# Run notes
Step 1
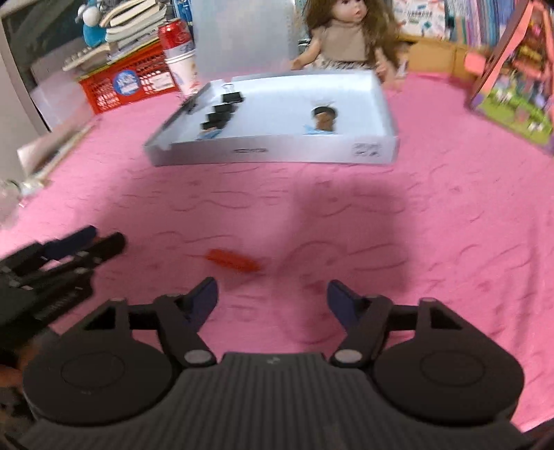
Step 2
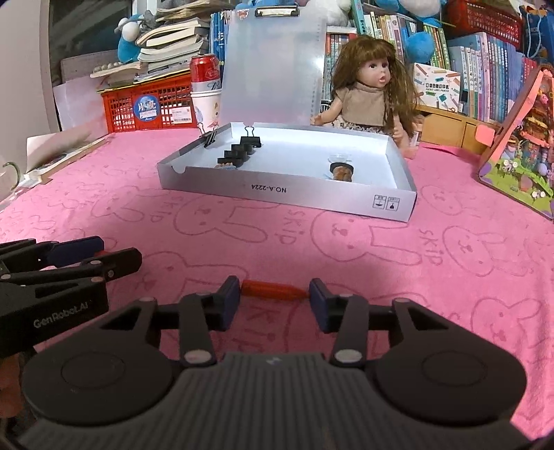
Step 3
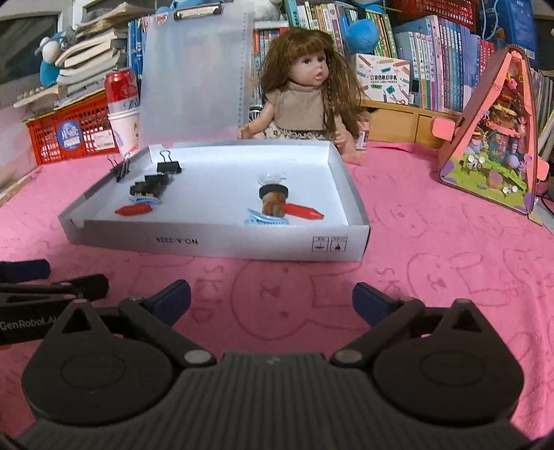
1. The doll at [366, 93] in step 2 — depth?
About 0.420 meters.
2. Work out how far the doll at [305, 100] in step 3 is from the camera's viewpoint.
Approximately 0.386 meters.
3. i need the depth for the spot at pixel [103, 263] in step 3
It's 0.194 meters away.
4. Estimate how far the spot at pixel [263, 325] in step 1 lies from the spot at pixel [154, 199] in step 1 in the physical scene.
0.190 meters or so.
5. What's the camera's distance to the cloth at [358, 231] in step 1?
Close to 0.200 meters.
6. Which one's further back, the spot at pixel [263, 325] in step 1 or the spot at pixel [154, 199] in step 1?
I'd go with the spot at pixel [154, 199] in step 1.
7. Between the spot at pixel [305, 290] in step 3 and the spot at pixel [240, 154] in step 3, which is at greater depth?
The spot at pixel [240, 154] in step 3 is farther.
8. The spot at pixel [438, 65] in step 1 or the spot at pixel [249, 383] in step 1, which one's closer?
The closer one is the spot at pixel [249, 383] in step 1.
